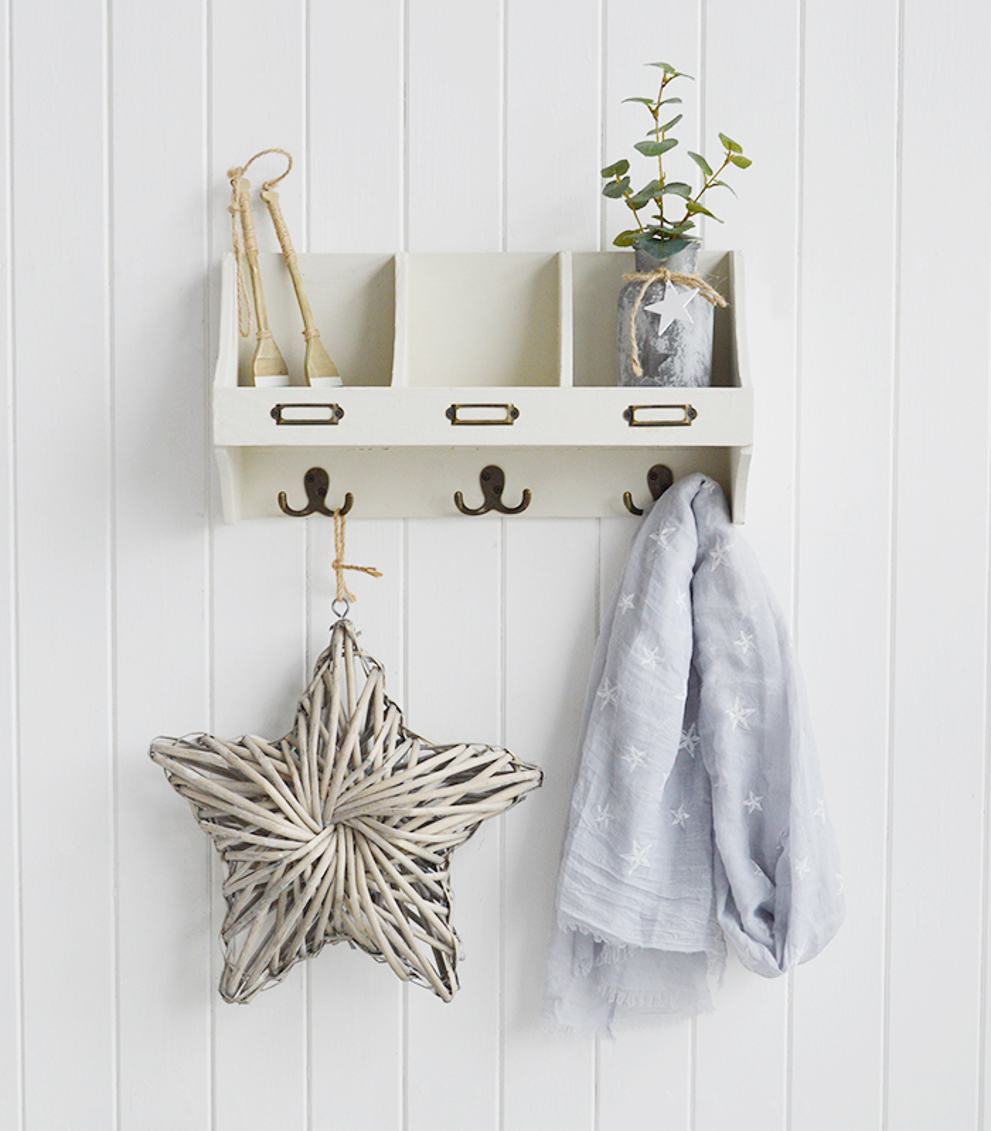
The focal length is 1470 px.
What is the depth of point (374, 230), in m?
1.280
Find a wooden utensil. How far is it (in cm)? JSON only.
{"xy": [266, 346], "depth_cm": 124.3}
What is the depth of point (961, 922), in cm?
131.2
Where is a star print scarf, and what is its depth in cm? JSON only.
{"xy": [688, 784], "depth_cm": 127.0}
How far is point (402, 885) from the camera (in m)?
1.208
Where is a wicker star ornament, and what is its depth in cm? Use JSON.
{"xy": [340, 827], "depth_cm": 121.2}
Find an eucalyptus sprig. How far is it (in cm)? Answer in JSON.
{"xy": [660, 186], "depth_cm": 119.2}
